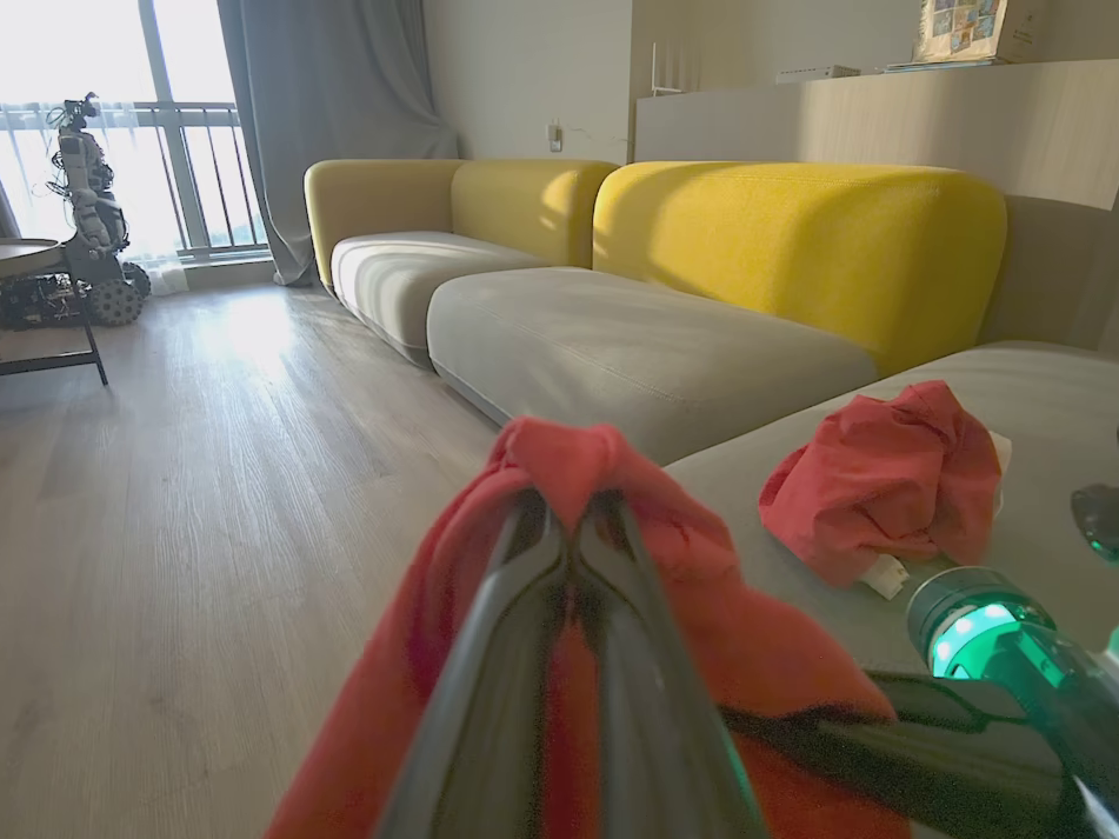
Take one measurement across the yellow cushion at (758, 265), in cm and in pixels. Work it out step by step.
Real size ≈ 110.6 cm
Edge pixels: (594, 259), (997, 274)
Size in the image = √((997 - 594)² + (274 - 259)²) = 403 px
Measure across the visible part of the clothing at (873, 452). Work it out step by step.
Real size ≈ 12.8 cm
Edge pixels: (864, 397), (890, 553)
Size in the image = √((890 - 864)² + (553 - 397)²) = 158 px
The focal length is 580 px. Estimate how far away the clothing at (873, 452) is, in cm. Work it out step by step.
Depth = focal length × real size / size in the image = 580 × 12.8 / 158 = 47.0 cm
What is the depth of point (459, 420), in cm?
161.7
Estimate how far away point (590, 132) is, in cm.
226.7
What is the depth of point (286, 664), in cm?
83.0
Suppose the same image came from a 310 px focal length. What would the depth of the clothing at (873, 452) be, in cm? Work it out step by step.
Depth = focal length × real size / size in the image = 310 × 12.8 / 158 = 25.1 cm
